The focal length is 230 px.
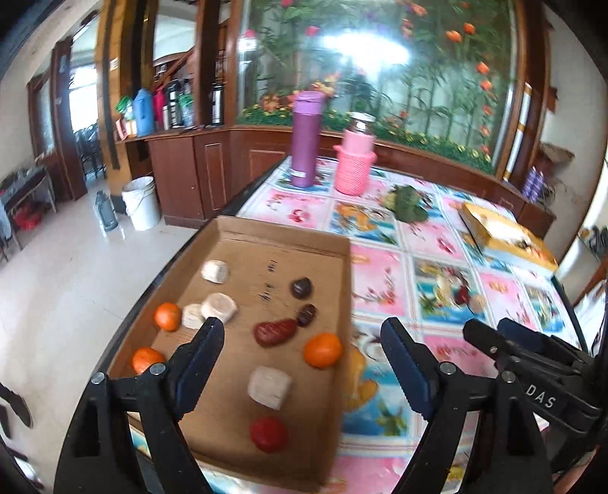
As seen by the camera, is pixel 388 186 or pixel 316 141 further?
pixel 388 186

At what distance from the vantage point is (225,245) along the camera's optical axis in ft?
1.131

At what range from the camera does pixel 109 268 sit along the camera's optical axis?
4.107 ft

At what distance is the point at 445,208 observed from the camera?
1.730 feet

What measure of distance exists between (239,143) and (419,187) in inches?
46.40

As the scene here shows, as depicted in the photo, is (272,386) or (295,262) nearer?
(272,386)

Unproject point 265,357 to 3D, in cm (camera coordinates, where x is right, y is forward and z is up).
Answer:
(-3.7, 21.6, -10.1)

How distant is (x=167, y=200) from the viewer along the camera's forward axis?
59.76 inches

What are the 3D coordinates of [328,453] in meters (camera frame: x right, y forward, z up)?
(0.019, 0.128, -0.148)

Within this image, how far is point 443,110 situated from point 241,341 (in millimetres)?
1563

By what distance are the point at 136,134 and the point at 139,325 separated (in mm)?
1758

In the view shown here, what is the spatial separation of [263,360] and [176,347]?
0.096 metres

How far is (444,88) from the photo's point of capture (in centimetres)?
93.6

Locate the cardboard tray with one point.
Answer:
(342, 303)

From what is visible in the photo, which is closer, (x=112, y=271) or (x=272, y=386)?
(x=272, y=386)

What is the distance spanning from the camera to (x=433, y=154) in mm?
1161

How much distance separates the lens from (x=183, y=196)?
4.819ft

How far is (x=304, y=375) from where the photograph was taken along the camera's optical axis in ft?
0.669
